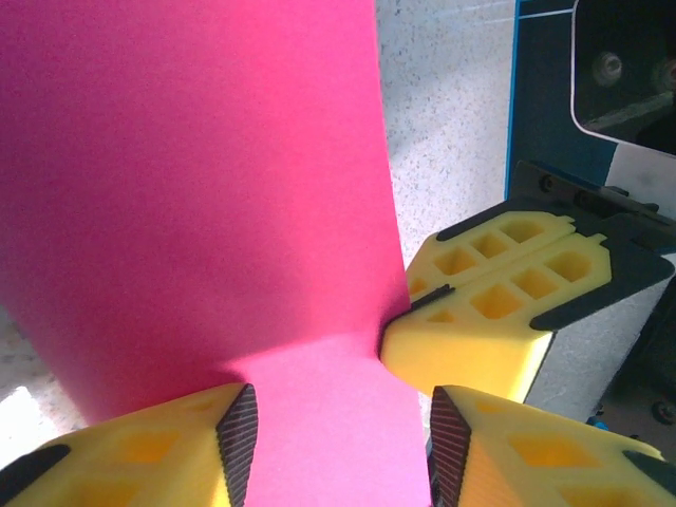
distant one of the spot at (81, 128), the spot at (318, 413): The spot at (318, 413).
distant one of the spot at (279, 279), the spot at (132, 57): The spot at (279, 279).
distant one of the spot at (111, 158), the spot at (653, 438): The spot at (653, 438).
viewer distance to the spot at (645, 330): 4.5 inches.
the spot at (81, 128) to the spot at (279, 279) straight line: 1.9 inches.
